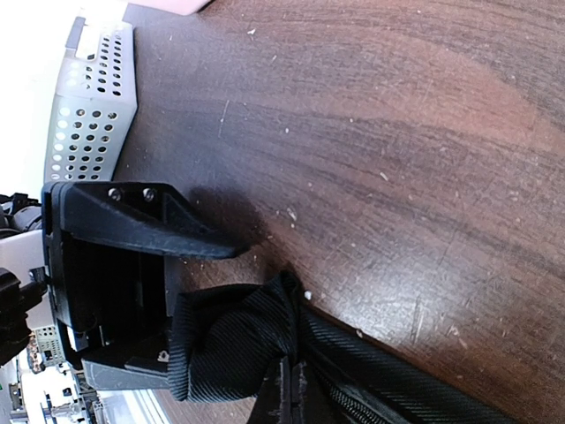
I need to know which is nearer the camera, pixel column 213, row 363 or pixel column 216, row 35.
a) pixel column 216, row 35
b) pixel column 213, row 363
=> b
I need to know which is nearer the camera, pixel column 106, row 125 or pixel column 395, row 300.
a) pixel column 106, row 125
b) pixel column 395, row 300
=> b
Check: pixel column 464, row 237 nearer than 3 centimeters to camera?
a) No
b) Yes
=> a
What is the true 3D distance from pixel column 213, row 363 to pixel column 106, row 125?
a) 25.2 centimeters
b) 53.9 centimeters
=> a
Find the depth of pixel column 365, row 33.
a) 8.1 centimeters
b) 4.4 centimeters
=> a
How far off is pixel column 355, row 403 from whoever took this picture?
a) 3.8 centimeters
b) 7.1 centimeters
=> b
